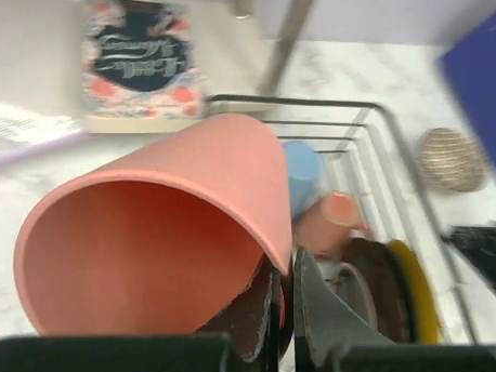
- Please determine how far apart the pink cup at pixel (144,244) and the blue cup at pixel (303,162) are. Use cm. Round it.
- 30 centimeters.
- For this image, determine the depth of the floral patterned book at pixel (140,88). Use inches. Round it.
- 19 inches.
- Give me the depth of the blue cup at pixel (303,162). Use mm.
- 464 millimeters.
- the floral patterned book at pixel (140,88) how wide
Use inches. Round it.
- 5 inches.
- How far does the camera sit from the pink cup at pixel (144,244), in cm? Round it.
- 18 centimeters.
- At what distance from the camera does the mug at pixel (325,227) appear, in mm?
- 475 millimeters.
